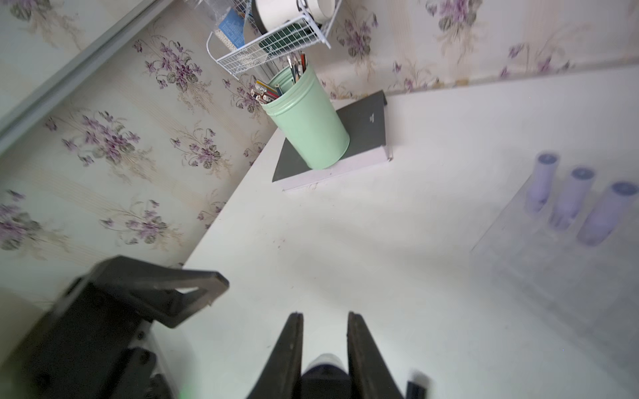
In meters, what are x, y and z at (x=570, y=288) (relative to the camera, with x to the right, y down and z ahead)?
(0.252, 0.086, 0.227)

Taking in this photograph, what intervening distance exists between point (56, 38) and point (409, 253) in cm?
73.3

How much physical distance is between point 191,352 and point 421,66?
725 millimetres

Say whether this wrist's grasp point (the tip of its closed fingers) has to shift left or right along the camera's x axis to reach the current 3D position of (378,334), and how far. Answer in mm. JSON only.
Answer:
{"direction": "right", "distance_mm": 72}

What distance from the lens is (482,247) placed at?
28.3cm

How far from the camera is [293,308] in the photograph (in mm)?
368

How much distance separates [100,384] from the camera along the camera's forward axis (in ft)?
0.436

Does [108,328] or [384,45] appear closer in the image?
[108,328]

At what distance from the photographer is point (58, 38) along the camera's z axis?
1.404ft

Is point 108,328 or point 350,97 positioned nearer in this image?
point 108,328

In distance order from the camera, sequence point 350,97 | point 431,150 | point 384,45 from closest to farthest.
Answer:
point 431,150, point 384,45, point 350,97

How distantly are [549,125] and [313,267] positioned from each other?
1.340ft

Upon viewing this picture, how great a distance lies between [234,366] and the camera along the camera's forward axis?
36.6 cm

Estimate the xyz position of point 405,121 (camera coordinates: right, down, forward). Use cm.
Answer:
(17.5, -14.9, 46.7)

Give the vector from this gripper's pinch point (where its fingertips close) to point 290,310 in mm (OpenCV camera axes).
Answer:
(-53, 122, 275)

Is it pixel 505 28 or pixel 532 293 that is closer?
pixel 532 293

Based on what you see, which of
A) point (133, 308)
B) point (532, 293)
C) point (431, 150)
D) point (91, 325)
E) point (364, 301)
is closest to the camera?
point (91, 325)

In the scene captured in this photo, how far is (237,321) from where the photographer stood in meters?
0.411

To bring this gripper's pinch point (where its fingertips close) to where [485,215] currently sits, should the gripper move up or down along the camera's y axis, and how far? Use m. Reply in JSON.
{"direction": "up", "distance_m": 0.028}

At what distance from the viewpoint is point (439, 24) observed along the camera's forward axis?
42.5cm

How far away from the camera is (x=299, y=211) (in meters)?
0.483

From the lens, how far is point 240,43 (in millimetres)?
454

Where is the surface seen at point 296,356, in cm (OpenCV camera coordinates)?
(-0.8, 4.9, 7.4)

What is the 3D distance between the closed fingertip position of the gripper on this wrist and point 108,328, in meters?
0.149

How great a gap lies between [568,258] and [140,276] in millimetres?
390

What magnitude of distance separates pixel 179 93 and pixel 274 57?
312mm

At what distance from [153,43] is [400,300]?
0.732m
